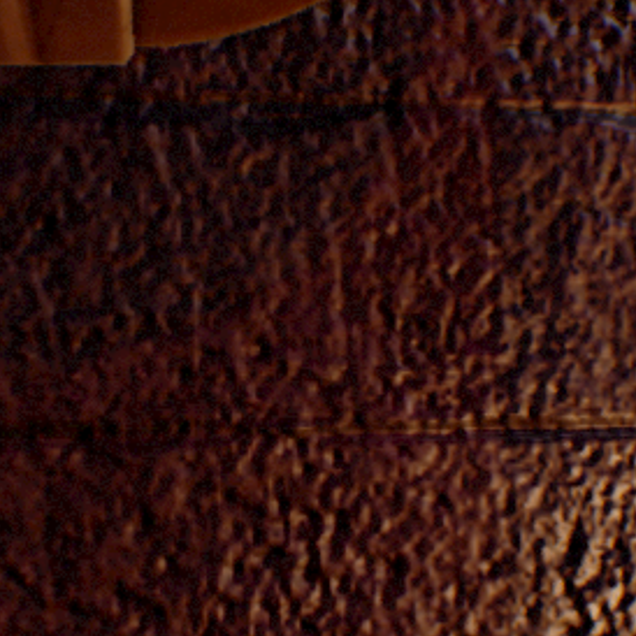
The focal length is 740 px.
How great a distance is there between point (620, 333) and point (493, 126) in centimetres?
30

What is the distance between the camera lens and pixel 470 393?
92cm

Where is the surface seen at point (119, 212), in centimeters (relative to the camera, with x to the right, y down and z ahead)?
(-23, -12, 85)

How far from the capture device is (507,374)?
36.7 inches

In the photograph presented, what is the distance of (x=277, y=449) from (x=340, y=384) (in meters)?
0.11

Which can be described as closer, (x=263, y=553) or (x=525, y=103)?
(x=263, y=553)

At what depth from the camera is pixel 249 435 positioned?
85 centimetres

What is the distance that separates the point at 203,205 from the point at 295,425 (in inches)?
11.0

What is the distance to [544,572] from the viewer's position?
917 millimetres

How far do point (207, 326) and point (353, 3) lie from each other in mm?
422

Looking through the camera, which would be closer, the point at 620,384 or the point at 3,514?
the point at 3,514

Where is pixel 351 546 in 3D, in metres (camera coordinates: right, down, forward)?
(0.04, 0.27, 0.87)

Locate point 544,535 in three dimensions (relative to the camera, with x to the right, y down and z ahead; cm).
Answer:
(27, 27, 92)

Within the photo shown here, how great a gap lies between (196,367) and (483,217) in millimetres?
394

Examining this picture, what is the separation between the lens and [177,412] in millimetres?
837

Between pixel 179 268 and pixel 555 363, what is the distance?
18.6 inches

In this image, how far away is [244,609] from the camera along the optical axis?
32.7 inches

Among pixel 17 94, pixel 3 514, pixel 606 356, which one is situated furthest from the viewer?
pixel 606 356

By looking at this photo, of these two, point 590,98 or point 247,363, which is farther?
point 590,98

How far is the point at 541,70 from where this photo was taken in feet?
3.22

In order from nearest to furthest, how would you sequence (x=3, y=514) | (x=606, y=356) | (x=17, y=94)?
1. (x=3, y=514)
2. (x=17, y=94)
3. (x=606, y=356)

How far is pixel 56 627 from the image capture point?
780 mm

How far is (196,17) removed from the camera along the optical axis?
0.65 metres
